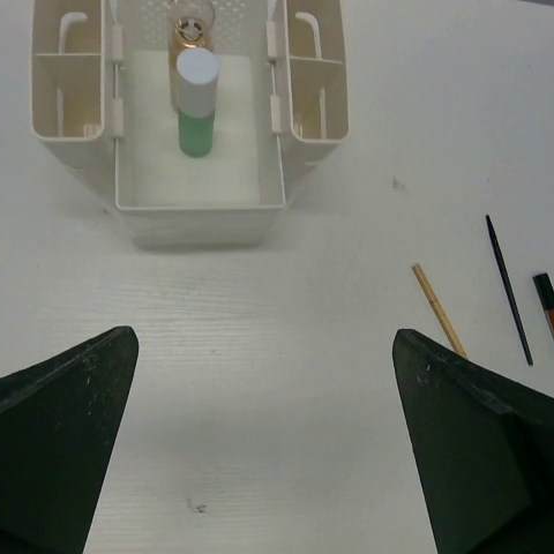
Query: Would the white cap at <197, 66> survive a crop that discards everything to the left of the gripper?
A: yes B: no
Result: B: no
Query: Which way, right or left, would I slide the gripper in a photo edit to move it away from the white cap at <197, 66>?
A: left B: right
Result: B: right
